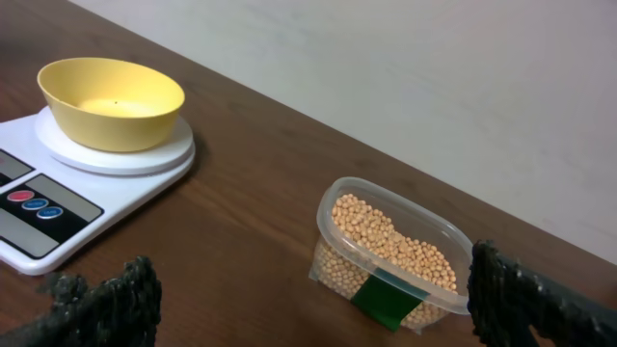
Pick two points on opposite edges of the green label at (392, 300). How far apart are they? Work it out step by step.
Physical size ≈ 4.5 cm
Edge pixels: (367, 280), (409, 313)
Size in pixels = √((409 - 367)² + (313 - 280)²) = 53 px
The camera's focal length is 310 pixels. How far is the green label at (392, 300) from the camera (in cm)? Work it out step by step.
Depth = focal length · physical size / size in pixels = 310 · 4.5 / 53 = 26.3 cm
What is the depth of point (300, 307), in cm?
27.0
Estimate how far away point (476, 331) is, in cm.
8.8
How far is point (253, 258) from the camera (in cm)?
29.6
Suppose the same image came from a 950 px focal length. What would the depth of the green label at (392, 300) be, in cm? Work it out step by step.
Depth = focal length · physical size / size in pixels = 950 · 4.5 / 53 = 80.7 cm
